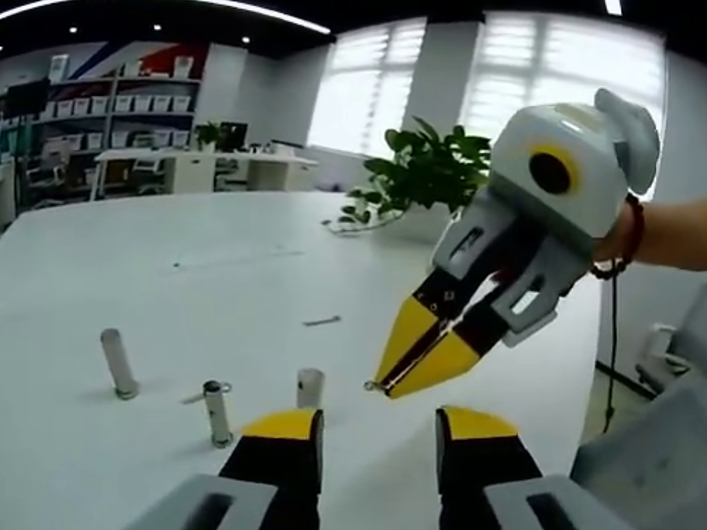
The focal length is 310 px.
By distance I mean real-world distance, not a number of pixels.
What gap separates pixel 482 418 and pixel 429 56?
3.429m

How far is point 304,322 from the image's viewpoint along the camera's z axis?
15.56 inches

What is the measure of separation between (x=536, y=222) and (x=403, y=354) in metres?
0.105

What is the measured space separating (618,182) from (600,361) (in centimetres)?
251.1

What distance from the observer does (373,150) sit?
135.57 inches

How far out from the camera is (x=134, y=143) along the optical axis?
141.91 inches

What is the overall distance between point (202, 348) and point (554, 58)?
9.736 feet

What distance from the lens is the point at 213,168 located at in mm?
2736

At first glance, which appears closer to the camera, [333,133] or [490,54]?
[490,54]

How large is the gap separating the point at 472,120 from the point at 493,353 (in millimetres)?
2655

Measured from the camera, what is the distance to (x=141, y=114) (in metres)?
3.569

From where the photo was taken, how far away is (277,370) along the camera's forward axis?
301 millimetres

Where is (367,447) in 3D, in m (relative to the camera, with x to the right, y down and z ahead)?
(0.010, 0.155, 0.230)

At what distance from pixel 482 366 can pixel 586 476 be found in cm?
20.8

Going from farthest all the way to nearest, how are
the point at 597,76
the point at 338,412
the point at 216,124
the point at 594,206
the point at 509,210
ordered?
1. the point at 216,124
2. the point at 597,76
3. the point at 338,412
4. the point at 509,210
5. the point at 594,206

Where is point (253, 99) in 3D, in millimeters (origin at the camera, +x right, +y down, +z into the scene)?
(-1839, -2984, 4814)

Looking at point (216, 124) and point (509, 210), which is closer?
point (509, 210)

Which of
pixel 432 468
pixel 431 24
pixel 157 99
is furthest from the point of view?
pixel 157 99

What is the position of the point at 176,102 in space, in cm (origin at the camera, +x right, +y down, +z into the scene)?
(-289.3, -262.1, 388.5)

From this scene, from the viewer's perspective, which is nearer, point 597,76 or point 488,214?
point 488,214

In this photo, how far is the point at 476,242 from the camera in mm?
162

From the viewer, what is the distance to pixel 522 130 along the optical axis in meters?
0.116

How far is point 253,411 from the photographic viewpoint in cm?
24.3
